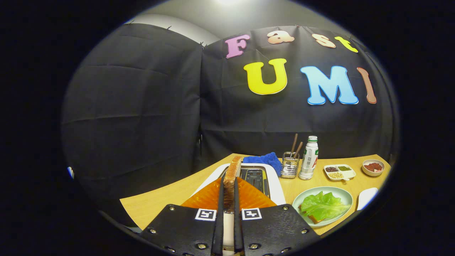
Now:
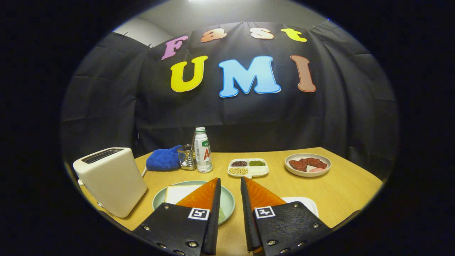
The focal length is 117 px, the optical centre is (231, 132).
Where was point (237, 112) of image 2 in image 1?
[325, 120]
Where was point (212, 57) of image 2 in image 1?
[289, 61]
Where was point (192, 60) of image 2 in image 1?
[270, 62]
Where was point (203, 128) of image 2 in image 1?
[315, 138]
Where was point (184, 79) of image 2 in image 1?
[264, 81]
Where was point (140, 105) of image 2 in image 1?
[207, 106]
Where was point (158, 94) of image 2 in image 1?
[233, 95]
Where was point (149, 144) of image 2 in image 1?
[217, 147]
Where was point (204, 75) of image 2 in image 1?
[287, 79]
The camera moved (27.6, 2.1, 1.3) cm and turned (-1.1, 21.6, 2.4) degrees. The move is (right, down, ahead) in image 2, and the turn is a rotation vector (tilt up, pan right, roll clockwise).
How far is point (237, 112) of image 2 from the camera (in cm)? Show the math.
Match in image 1: (325, 120)
Lens distortion: too large to triangulate
Estimated depth: about 65.3 cm
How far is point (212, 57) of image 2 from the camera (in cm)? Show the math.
Match in image 1: (289, 61)
Lens distortion: too large to triangulate
Estimated depth: about 63.8 cm
